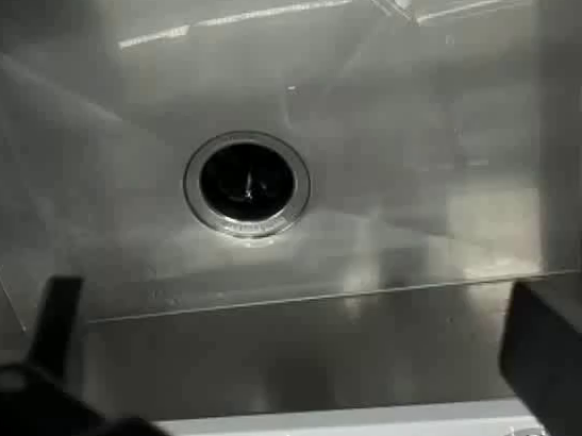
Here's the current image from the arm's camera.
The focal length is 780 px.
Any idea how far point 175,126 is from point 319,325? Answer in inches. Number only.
9.5
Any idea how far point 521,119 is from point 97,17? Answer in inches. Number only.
13.5
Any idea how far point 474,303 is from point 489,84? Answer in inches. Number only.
8.5
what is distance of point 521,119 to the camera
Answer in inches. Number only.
25.6
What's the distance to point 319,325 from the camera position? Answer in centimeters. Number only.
76.6
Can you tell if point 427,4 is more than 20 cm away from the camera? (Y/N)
Y.
